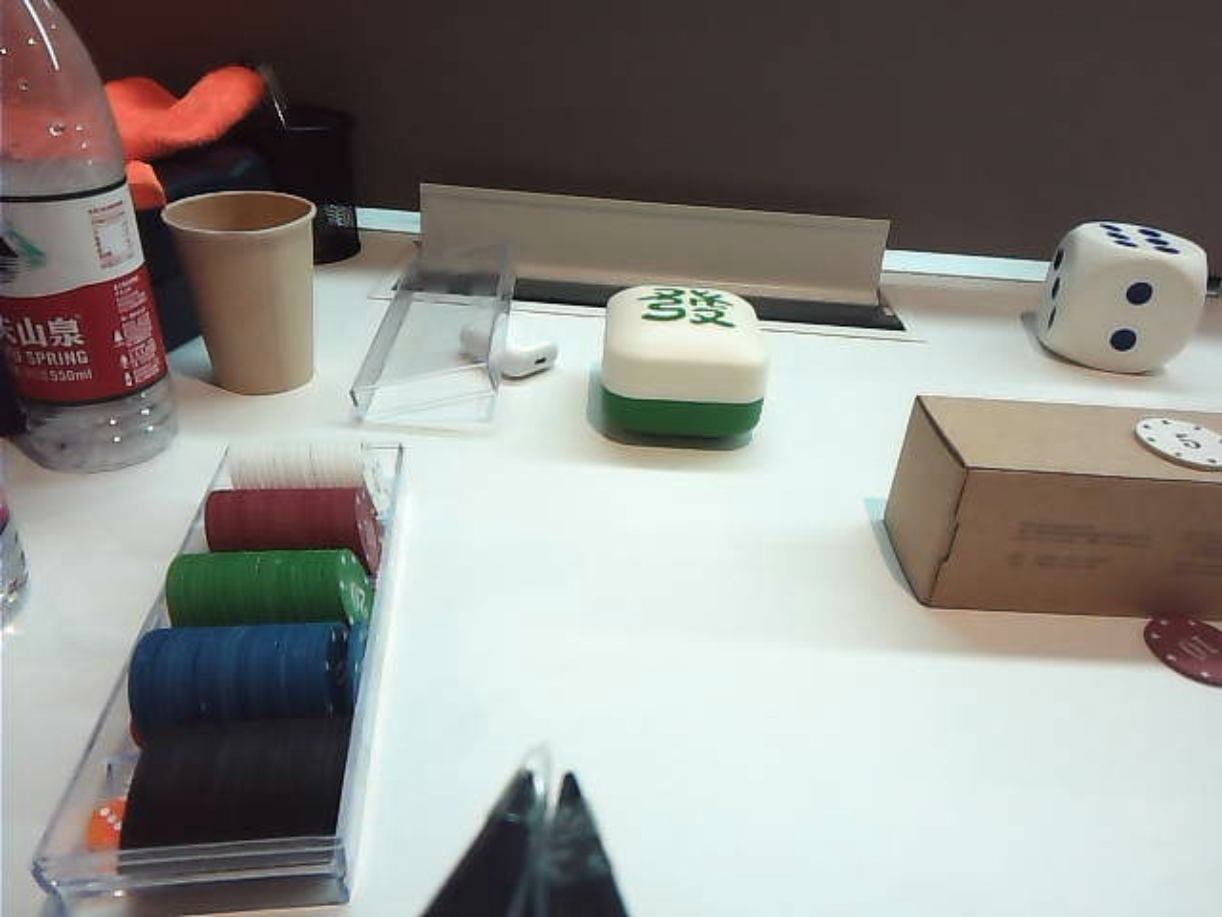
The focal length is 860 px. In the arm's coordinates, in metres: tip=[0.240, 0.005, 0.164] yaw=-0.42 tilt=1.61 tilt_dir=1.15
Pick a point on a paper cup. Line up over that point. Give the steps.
Paper cup: at (243, 243)
Where the gripper would land: below the image
Offset right in the image ~ -0.181 m
Offset up in the image ~ 0.361 m
Image right, in the arm's axes = (cos(yaw), sin(yaw)) = (cos(-0.42), sin(-0.42)) = (0.913, -0.408)
Image up, in the arm's axes = (-sin(yaw), cos(yaw)) = (0.408, 0.913)
Move = offset right * image right + offset up * image up = -0.181 * (0.913, -0.408) + 0.361 * (0.408, 0.913) = (-0.018, 0.403) m
Target = tip + move = (0.240, 0.005) + (-0.018, 0.403) = (0.222, 0.408) m
Distance to move = sqrt((-0.018)**2 + 0.403**2) = 0.403 m
Already lined up (within 0.02 m)? 0.403 >= 0.02, so no
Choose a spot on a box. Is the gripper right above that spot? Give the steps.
Box: at (1024, 505)
Where the gripper would land: below the image
Offset right in the image ~ 0.164 m
Offset up in the image ~ 0.226 m
Image right, in the arm's axes = (cos(yaw), sin(yaw)) = (cos(-0.42), sin(-0.42)) = (0.913, -0.408)
Image up, in the arm's axes = (-sin(yaw), cos(yaw)) = (0.408, 0.913)
Move = offset right * image right + offset up * image up = 0.164 * (0.913, -0.408) + 0.226 * (0.408, 0.913) = (0.242, 0.139) m
Target = tip + move = (0.240, 0.005) + (0.242, 0.139) = (0.482, 0.144) m
Distance to move = sqrt(0.242**2 + 0.139**2) = 0.279 m
Lined up (within 0.02 m)? 0.279 >= 0.02, so no
